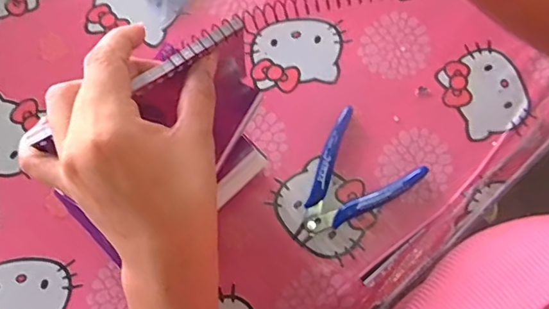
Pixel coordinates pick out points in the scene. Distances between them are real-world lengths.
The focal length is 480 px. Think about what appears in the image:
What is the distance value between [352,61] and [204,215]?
258mm

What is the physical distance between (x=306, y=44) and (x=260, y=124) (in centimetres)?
8.8

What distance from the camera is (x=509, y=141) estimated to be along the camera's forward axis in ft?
1.391

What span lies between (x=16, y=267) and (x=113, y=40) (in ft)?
0.880

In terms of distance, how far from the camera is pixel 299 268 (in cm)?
40.4

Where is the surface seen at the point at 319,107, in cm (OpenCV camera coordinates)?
(4.1, -4.2, 43.5)

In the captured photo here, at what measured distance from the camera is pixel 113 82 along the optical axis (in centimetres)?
22.4

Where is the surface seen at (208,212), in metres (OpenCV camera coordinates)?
(-0.033, 0.029, 0.243)

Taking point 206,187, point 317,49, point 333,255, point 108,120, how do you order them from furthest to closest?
point 317,49, point 333,255, point 206,187, point 108,120

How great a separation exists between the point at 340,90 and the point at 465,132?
116 millimetres

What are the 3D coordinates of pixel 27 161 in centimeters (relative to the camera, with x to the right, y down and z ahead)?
(-13.1, 0.4, 25.6)

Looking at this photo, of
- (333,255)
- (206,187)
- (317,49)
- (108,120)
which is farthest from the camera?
(317,49)

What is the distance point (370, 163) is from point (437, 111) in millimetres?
78

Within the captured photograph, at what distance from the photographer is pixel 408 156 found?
16.72 inches

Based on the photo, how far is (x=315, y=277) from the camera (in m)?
0.402

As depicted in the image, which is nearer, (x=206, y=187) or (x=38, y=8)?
(x=206, y=187)

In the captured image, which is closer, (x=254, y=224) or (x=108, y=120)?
(x=108, y=120)

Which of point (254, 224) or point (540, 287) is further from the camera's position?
point (254, 224)

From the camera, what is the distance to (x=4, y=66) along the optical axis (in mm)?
448

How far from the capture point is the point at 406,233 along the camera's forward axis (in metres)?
0.406

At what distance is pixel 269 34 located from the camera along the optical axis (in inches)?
17.72

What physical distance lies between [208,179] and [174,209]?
0.026 metres

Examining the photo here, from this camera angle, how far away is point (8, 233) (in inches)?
16.27
